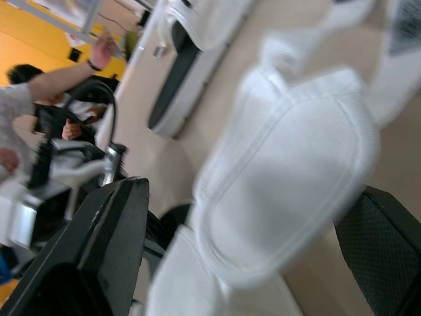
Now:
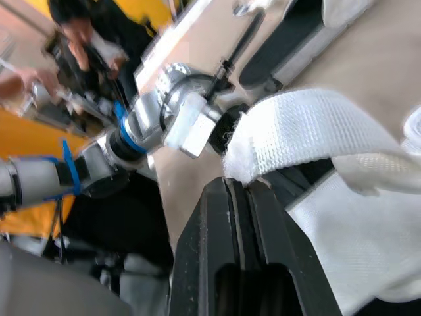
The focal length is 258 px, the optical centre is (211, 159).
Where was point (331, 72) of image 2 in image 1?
[216, 95]
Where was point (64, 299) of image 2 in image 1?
out of view
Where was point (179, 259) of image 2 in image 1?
on the gripper
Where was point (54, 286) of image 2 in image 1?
out of view
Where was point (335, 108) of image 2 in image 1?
moved
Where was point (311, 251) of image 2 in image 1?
on the gripper
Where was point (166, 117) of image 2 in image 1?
hidden
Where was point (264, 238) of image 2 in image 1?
on the gripper
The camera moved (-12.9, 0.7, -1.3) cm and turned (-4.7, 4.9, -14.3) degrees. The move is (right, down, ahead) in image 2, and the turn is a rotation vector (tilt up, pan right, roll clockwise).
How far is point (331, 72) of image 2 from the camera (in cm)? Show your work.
Match in image 1: (216, 95)
Lens distortion: small
Without the rotation = (216, 95) rotated by (4.7, -4.9, 14.3) degrees = (213, 73)
Disparity in x = 213 - 331 = -118 px
Pixels from centre = 213 - 211 = 2 px
Depth = (focal length × move right - pixels from centre × move ahead) / disparity = (258 × (-12.9) - 2 × (-1.3)) / (-118) = (-3328.2 - (-2.6)) / (-118) = -3325.6 / (-118) = 28.2 cm
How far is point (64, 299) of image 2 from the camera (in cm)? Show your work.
Match in image 1: out of view, so can't triangulate
Estimated depth ≈ 25.8 cm
